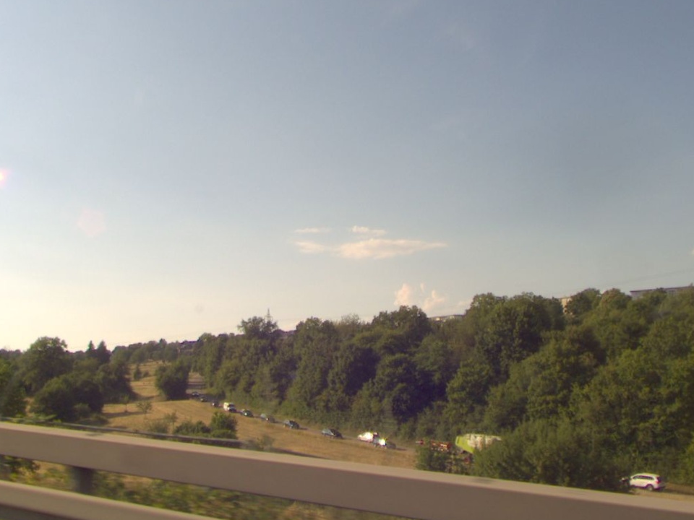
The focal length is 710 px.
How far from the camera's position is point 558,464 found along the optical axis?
137 feet

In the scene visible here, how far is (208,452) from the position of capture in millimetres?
64912

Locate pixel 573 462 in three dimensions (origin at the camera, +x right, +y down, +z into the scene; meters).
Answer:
(12.99, 11.38, 42.25)

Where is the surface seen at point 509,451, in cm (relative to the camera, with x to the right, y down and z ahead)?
(964, 1118, 4367)

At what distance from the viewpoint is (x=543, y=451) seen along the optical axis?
43.0 metres

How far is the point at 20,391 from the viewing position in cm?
5400

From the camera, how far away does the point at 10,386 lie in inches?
2110

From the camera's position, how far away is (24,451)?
5429 cm

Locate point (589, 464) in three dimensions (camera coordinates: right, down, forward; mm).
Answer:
(13538, 11151, 41262)

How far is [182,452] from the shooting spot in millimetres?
65086

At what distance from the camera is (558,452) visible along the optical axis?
137ft

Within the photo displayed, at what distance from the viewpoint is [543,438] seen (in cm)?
4253
